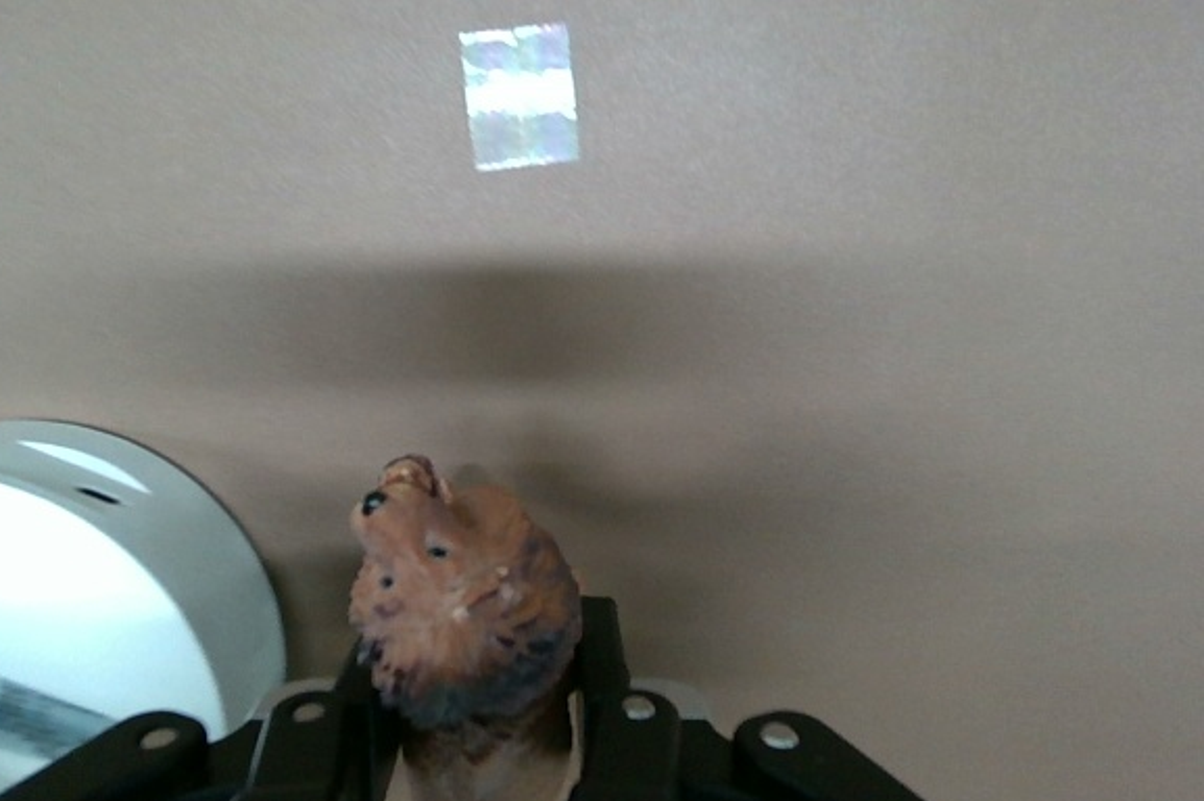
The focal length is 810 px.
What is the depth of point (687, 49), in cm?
17.6
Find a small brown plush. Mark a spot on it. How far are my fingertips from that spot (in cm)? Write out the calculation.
Where the fingertips would meet: pixel (492, 646), depth ≈ 16.4 cm
Small brown plush: pixel (464, 593), depth ≈ 11.0 cm
Ahead = object depth − fingertip depth = 11.0 − 16.4 = -5.4 cm
Right of the fingertips ≈ 0.0 cm
Down from the fingertips ≈ -2.8 cm
Straight-line distance = √(ahead² + right² + down²) = √((-5.4)² + 0.0² + (-2.8)²) = 6.1 cm
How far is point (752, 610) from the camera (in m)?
0.201
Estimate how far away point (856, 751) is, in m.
0.105
